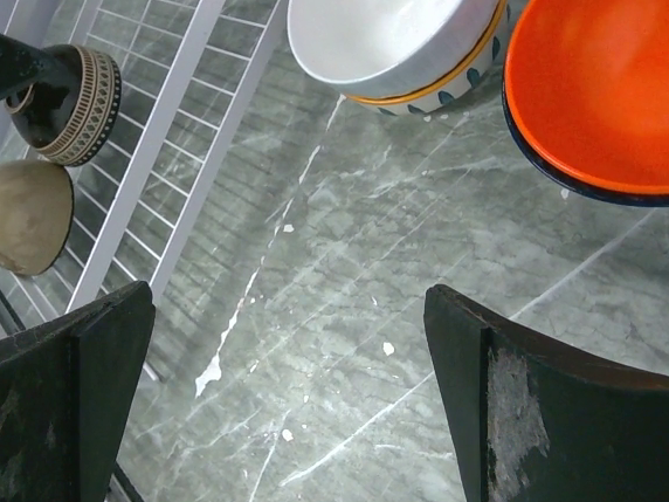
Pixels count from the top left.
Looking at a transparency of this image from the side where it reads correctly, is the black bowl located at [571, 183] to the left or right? Right.
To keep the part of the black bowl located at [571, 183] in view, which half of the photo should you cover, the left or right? Left.
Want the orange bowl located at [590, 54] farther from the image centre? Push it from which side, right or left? Left.
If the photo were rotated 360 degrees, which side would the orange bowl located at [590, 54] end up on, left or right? Right.
